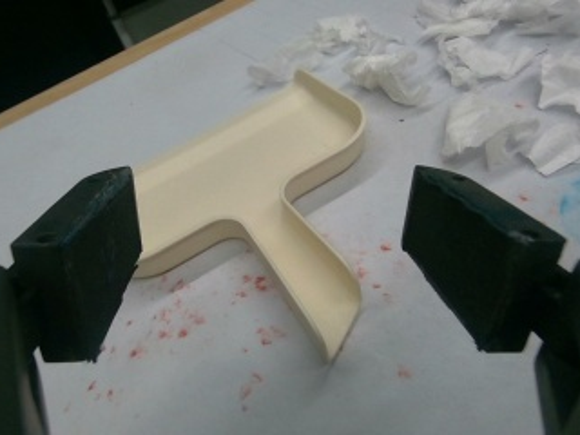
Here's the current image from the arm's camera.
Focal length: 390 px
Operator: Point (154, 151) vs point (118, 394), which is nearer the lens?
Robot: Point (118, 394) is nearer.
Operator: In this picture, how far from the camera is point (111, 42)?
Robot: Close to 148.0 centimetres.
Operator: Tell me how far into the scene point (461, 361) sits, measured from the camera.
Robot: It's roughly 15.0 centimetres from the lens.
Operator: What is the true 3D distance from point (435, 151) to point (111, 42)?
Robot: Straight line: 162.0 centimetres.
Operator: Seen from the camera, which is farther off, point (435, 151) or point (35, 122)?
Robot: The farther one is point (35, 122).
